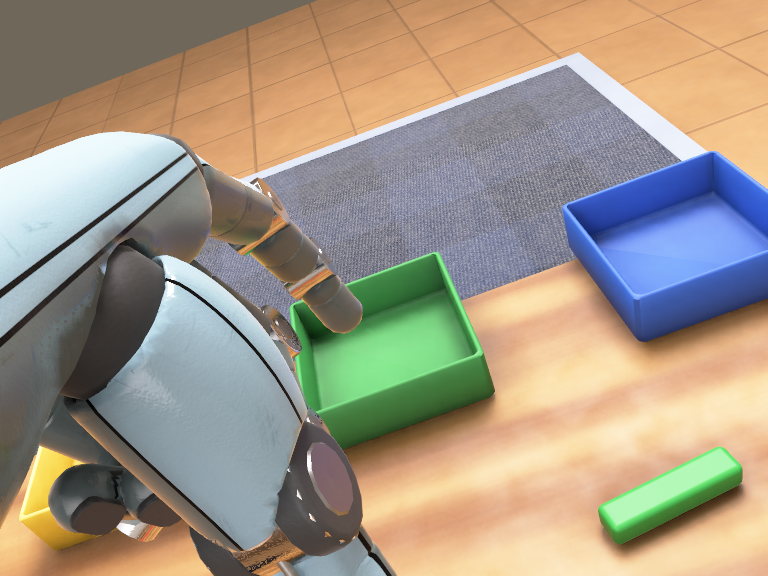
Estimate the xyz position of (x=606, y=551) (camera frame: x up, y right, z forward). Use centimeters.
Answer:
(-11.1, 9.4, 29.4)

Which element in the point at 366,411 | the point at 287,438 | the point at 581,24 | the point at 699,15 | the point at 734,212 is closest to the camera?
the point at 287,438

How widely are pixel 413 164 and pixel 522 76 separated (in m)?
0.584

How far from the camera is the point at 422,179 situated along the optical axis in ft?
7.119

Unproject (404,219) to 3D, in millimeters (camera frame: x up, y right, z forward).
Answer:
(199, 60, 2029)

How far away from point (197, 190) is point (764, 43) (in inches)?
99.22

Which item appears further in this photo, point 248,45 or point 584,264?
point 248,45

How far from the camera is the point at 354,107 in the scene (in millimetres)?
2792

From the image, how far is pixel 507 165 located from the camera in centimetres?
208.2

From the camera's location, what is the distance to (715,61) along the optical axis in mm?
2210

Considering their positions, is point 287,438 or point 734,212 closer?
point 287,438

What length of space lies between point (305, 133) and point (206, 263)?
81.3 cm

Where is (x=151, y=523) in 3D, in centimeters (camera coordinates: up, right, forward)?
(-4.9, -4.9, 14.7)

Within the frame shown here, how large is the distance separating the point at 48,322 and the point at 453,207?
6.381ft

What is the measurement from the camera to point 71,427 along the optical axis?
0.557 ft

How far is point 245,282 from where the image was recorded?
6.665 ft

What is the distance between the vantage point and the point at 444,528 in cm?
32.5

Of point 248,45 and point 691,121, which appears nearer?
point 691,121

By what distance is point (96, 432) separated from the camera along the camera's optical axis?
0.106m

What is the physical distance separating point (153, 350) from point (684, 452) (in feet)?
0.928

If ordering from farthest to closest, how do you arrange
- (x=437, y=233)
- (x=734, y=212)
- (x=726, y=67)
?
(x=726, y=67), (x=437, y=233), (x=734, y=212)

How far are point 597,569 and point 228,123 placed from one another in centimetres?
301.2

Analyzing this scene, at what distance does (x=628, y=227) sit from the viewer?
17.45 inches
